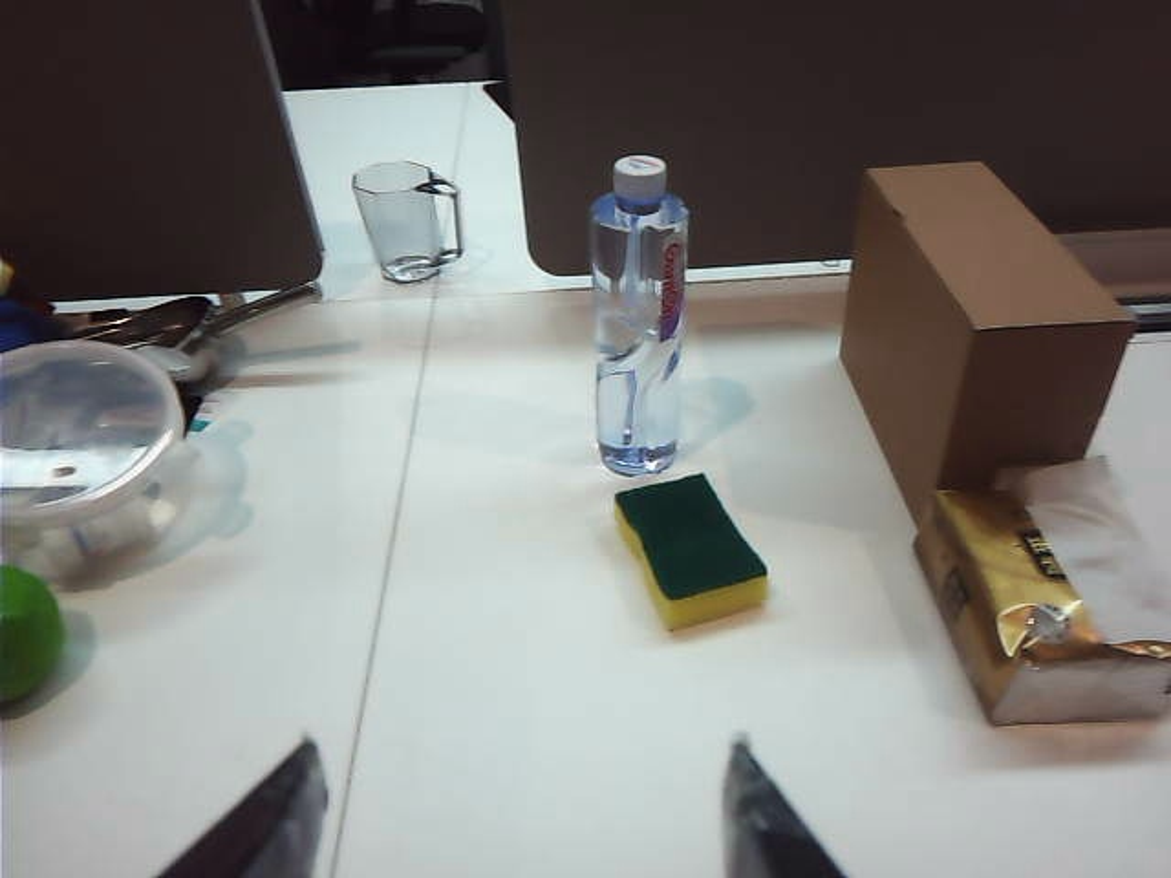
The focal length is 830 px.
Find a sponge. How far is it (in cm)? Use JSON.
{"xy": [705, 575], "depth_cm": 52.3}
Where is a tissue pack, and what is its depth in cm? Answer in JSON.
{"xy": [1038, 663], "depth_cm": 43.7}
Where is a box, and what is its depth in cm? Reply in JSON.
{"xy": [985, 342], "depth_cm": 47.3}
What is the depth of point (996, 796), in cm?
43.6
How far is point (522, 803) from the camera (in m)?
0.439
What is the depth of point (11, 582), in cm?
48.5
